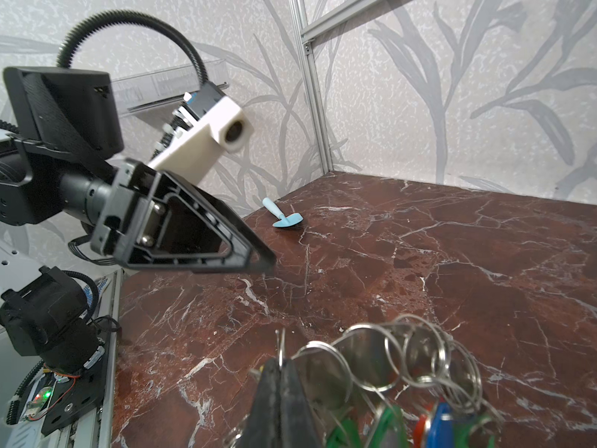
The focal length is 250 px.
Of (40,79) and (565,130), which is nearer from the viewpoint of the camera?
(40,79)

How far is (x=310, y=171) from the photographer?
934mm

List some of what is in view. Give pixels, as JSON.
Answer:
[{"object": "keyring", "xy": [281, 343]}]

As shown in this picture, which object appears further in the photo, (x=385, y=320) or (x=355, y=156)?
(x=355, y=156)

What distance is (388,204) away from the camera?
585 millimetres

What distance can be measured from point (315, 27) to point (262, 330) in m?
0.753

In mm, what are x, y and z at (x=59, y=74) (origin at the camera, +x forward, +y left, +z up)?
(159, 165, 97)

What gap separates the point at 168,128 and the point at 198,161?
35 mm

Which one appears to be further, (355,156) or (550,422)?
(355,156)

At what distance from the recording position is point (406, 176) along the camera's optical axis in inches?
28.21

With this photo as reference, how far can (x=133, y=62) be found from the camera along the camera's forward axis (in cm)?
57.2

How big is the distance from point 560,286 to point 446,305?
0.400ft

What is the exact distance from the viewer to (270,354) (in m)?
0.325

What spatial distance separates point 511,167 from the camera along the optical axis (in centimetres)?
52.4

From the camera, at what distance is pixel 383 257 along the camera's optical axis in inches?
17.14

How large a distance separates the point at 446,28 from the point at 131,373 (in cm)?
78.2

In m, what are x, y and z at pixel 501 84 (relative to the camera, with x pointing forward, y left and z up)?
(0.488, -0.359, 0.233)

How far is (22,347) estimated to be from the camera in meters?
0.294
